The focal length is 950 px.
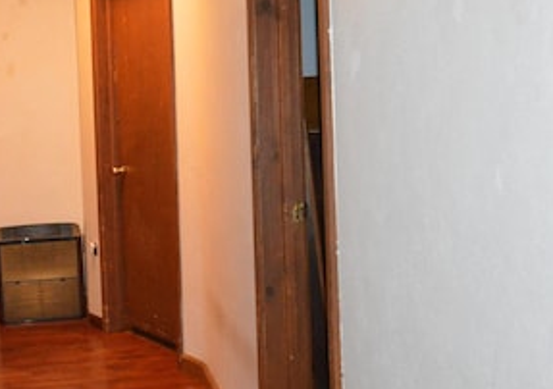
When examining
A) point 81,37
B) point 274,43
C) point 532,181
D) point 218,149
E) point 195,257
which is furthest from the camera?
point 81,37

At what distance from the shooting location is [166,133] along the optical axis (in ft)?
15.9

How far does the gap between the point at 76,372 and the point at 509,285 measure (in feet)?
11.7

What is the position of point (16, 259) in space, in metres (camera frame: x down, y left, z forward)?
(0.40, 1.57, 5.65)

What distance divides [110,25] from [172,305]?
164 cm

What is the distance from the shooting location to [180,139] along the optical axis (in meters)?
4.60

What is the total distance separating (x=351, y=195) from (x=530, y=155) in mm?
866

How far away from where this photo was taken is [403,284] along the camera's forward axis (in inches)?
70.4

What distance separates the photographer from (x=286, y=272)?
3.01 meters

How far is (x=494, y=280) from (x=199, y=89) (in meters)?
2.85

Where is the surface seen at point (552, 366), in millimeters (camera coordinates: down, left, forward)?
(210, -333, 1234)

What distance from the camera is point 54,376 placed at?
452 cm

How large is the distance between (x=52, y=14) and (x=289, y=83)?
3270 millimetres

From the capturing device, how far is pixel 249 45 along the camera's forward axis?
303 cm

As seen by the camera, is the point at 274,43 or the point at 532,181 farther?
the point at 274,43

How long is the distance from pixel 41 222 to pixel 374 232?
4.36 meters

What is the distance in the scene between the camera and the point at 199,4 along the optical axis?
3.99 meters

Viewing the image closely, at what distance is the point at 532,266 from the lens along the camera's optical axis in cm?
127

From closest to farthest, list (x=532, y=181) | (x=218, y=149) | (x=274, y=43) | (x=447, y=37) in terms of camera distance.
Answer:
(x=532, y=181) < (x=447, y=37) < (x=274, y=43) < (x=218, y=149)

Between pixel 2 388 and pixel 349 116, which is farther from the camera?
pixel 2 388

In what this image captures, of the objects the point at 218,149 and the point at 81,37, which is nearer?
the point at 218,149

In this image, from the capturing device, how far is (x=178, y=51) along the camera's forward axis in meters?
4.48

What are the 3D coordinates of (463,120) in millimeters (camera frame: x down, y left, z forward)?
(-111, -275, 1463)
